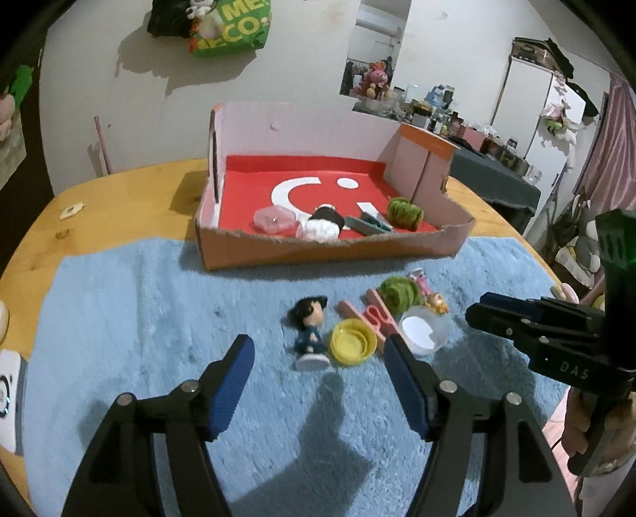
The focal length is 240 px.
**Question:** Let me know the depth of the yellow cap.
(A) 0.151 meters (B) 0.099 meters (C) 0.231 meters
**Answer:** (A) 0.151 meters

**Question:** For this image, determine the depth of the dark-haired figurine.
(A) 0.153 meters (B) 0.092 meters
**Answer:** (A) 0.153 meters

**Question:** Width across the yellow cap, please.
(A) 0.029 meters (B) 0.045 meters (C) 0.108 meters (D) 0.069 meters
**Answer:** (A) 0.029 meters

